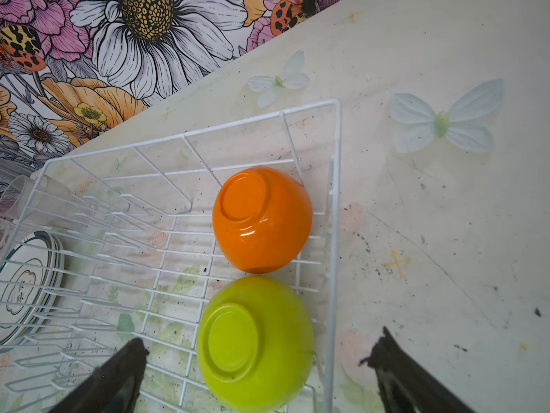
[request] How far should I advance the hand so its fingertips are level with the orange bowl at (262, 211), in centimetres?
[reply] 14 centimetres.
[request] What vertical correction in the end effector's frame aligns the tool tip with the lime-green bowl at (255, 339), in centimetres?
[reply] 7 centimetres down.
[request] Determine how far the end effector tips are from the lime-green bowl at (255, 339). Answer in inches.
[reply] 3 inches.
